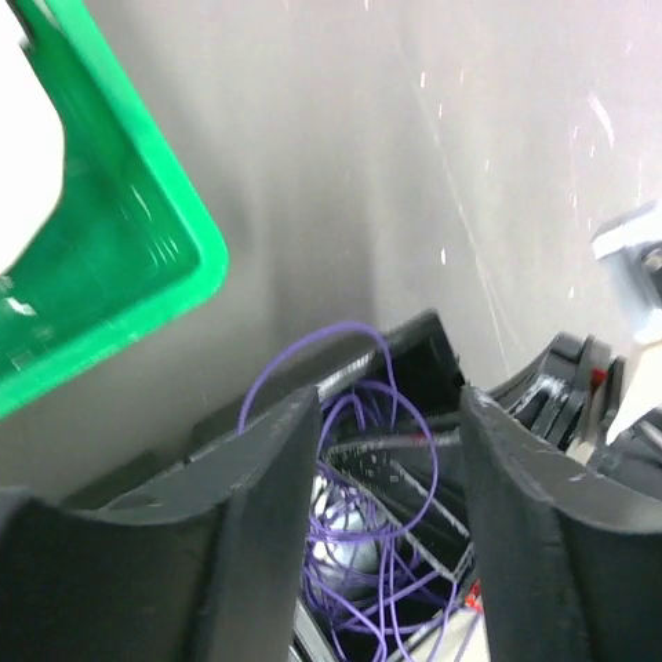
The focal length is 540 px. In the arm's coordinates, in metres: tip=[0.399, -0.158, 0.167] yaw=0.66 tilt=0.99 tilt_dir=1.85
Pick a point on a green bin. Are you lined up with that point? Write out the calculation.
Green bin: at (130, 251)
Where the gripper would land if lowered vertically: (250, 374)
Gap right in the image ~ -0.058 m
Gap up in the image ~ 0.060 m
Image right, in the arm's axes = (cos(yaw), sin(yaw)) = (cos(0.66), sin(0.66)) = (0.790, 0.613)
Image up, in the arm's axes = (-sin(yaw), cos(yaw)) = (-0.613, 0.790)
Move = gap right * image right + gap up * image up = -0.058 * (0.790, 0.613) + 0.060 * (-0.613, 0.790) = (-0.083, 0.012) m
New position = tip + move = (0.399, -0.158) + (-0.083, 0.012) = (0.316, -0.146) m
Distance to move = sqrt((-0.083)**2 + 0.012**2) = 0.084 m
Lined up (within 0.02 m)? 0.084 >= 0.02, so no
